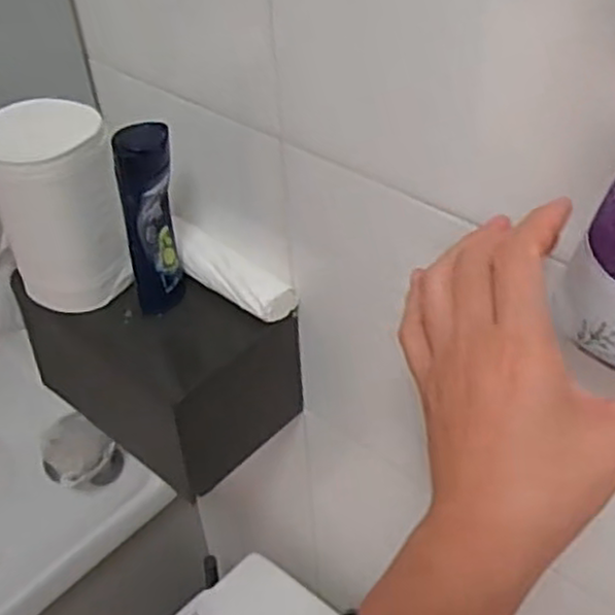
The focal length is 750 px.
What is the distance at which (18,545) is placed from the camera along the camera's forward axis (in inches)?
34.64

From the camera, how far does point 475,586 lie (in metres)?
0.267

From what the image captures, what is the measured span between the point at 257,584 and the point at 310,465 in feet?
0.595

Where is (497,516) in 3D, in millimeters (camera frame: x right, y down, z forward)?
(71, 78, 275)

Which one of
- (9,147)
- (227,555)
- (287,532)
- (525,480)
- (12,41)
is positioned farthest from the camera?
(227,555)

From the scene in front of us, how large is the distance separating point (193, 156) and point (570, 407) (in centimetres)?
36.9

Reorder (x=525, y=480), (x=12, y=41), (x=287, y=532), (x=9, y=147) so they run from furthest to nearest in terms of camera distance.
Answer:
(x=287, y=532) → (x=12, y=41) → (x=9, y=147) → (x=525, y=480)

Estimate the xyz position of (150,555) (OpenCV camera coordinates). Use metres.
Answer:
(-0.198, 0.315, 0.943)

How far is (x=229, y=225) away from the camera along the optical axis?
0.587 meters

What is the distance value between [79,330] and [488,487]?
1.279 ft

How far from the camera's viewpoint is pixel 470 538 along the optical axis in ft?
0.903

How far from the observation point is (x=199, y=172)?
0.571 metres

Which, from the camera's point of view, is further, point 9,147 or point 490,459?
point 9,147

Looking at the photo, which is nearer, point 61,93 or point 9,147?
point 9,147

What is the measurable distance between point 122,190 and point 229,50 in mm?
211

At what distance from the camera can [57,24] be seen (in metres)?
0.552

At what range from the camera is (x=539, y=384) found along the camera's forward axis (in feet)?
0.930

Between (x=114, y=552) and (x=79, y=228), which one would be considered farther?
(x=114, y=552)

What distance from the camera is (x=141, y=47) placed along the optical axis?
1.953 feet

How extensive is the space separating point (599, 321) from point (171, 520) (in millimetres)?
737

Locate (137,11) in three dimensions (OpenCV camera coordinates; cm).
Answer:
(-12.7, -22.1, 58.5)

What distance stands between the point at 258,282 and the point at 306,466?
0.242 meters

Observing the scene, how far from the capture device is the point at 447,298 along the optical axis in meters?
0.322
